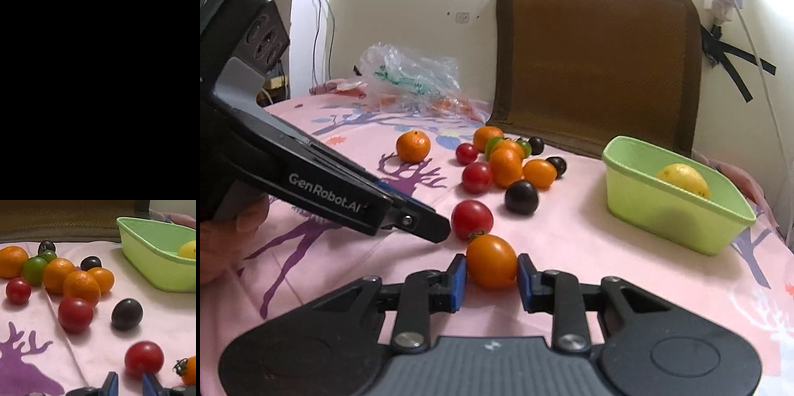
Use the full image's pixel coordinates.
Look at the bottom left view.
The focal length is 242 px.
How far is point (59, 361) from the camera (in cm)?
17.7
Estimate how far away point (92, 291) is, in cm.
21.9
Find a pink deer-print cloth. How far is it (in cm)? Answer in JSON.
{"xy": [14, 367], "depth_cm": 16.1}
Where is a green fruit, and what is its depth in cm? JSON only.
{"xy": [34, 270], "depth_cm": 23.6}
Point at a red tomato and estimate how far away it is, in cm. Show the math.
Pixel: (144, 358)
Endpoints: (125, 366), (162, 351)
Span in the image = sqrt((162 - 125)^2 + (366 - 351)^2) = 40 px
Real span: about 3.0 cm
Depth = focal length * real span / span in the image = 242 * 3.0 / 40 = 18.1 cm
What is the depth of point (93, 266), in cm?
28.2
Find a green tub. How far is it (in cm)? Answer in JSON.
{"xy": [193, 275], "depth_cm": 29.1}
